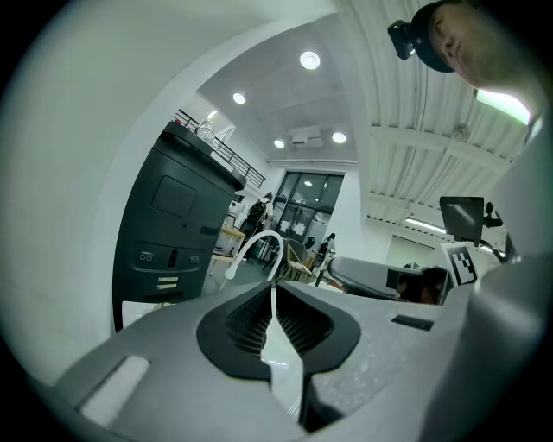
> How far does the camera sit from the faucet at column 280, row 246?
0.492 meters.
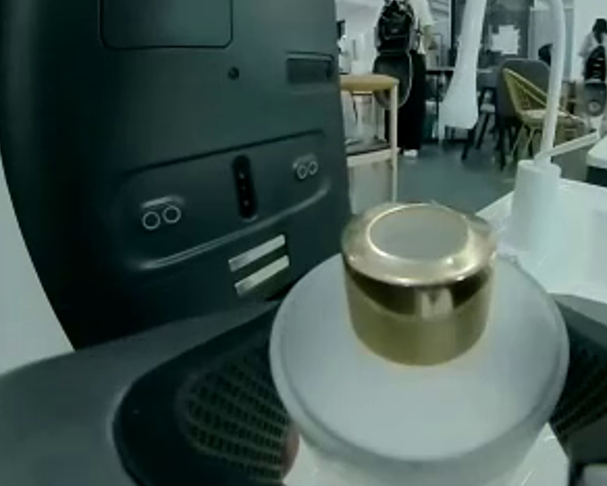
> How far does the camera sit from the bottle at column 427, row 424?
0.072 meters.
